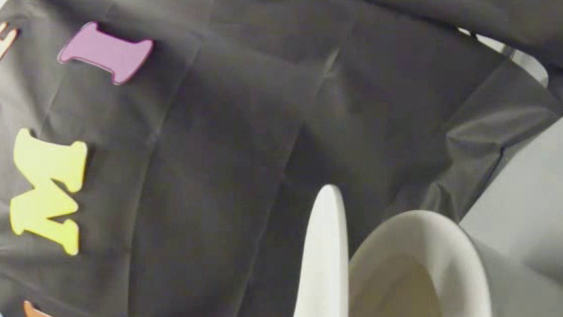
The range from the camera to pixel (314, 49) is 88.6 cm.
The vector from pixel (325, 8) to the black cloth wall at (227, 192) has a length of 66.6 cm.
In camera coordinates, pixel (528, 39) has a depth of 43.8 cm.
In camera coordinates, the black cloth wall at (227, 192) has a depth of 97.5 cm.
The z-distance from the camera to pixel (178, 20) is 87.5 cm.
